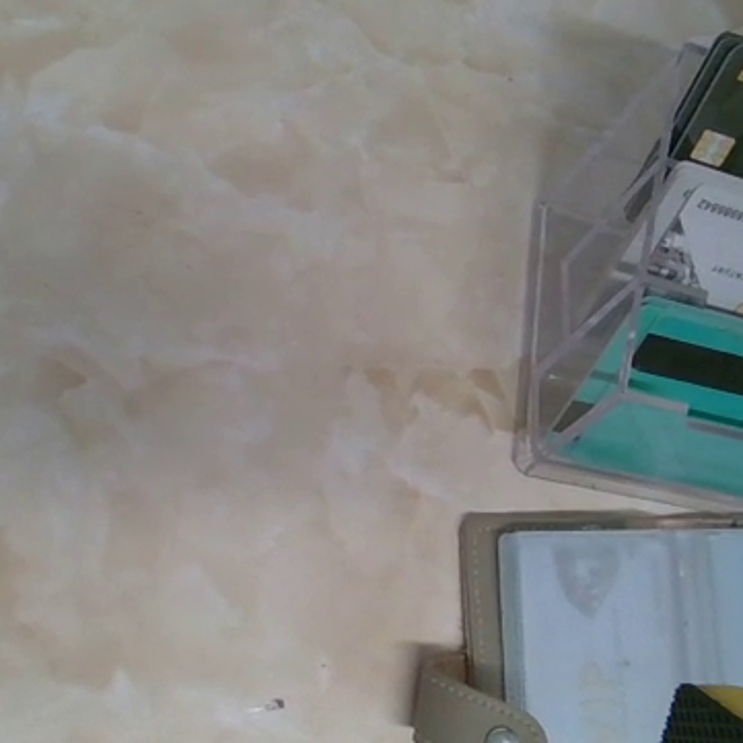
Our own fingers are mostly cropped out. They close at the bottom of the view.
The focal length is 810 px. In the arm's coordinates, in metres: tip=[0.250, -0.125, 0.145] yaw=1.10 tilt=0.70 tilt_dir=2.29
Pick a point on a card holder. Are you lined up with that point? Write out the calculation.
Card holder: at (466, 721)
Spot straight below the gripper: (118, 635)
Error right in the picture ~ 0.094 m
Error up in the picture ~ -0.023 m
Picture right, in the arm's axes = (cos(yaw), sin(yaw)) = (cos(1.10), sin(1.10)) = (0.454, 0.891)
Picture up, in the arm's axes = (-sin(yaw), cos(yaw)) = (-0.891, 0.454)
Move = error right * picture right + error up * picture up = 0.094 * (0.454, 0.891) + (-0.023) * (-0.891, 0.454) = (0.063, 0.073) m
Target = tip + move = (0.250, -0.125) + (0.063, 0.073) = (0.313, -0.052) m
Length of the move = sqrt(0.063**2 + 0.073**2) = 0.096 m
Lined up (within 0.02 m)? 0.096 >= 0.02, so no
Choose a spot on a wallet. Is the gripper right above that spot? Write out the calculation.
Wallet: at (593, 612)
Spot straight below the gripper: (118, 635)
Error right in the picture ~ 0.145 m
Error up in the picture ~ 0.006 m
Picture right, in the arm's axes = (cos(yaw), sin(yaw)) = (cos(1.10), sin(1.10)) = (0.454, 0.891)
Picture up, in the arm's axes = (-sin(yaw), cos(yaw)) = (-0.891, 0.454)
Move = error right * picture right + error up * picture up = 0.145 * (0.454, 0.891) + 0.006 * (-0.891, 0.454) = (0.060, 0.132) m
Target = tip + move = (0.250, -0.125) + (0.060, 0.132) = (0.310, 0.007) m
Length of the move = sqrt(0.060**2 + 0.132**2) = 0.145 m
Lined up (within 0.02 m)? 0.145 >= 0.02, so no
